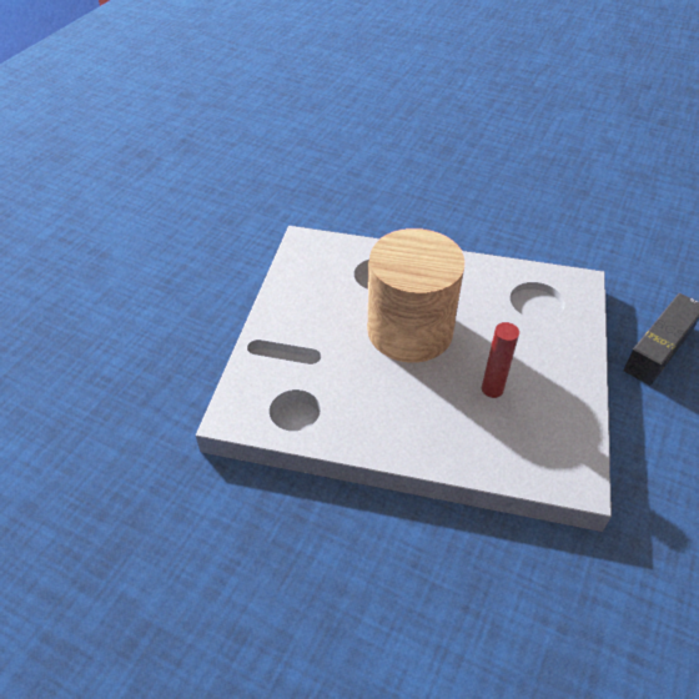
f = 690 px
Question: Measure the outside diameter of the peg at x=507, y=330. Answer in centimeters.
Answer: 1

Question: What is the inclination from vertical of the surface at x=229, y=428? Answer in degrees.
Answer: 90

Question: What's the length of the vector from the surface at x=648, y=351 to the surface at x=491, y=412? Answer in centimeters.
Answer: 10

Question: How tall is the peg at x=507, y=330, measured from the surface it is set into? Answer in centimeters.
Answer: 4

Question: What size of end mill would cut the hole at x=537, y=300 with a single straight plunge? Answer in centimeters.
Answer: 3

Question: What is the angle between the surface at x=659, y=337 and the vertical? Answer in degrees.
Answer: 90

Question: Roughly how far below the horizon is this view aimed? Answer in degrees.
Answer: 49

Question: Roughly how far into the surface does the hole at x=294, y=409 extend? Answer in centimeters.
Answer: 1

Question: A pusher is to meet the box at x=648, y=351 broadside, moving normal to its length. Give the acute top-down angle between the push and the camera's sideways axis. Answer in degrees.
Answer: 41

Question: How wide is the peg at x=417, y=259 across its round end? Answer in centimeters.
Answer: 5

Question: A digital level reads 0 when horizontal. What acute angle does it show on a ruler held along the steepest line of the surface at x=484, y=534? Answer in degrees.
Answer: 0

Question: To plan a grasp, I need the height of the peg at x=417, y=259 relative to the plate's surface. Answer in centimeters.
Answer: 5

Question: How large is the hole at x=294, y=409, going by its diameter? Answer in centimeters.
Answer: 3

